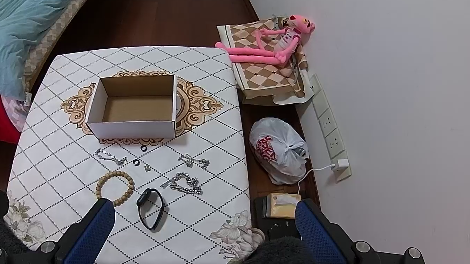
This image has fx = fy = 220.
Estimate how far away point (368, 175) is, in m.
0.519
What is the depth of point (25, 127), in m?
0.431
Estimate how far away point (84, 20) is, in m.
1.348
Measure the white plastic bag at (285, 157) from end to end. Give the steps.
Real span: about 30.6 cm
Opposite edges: (260, 119), (300, 179)
Span in pixels = sqrt((300 - 260)^2 + (179 - 119)^2) = 72 px
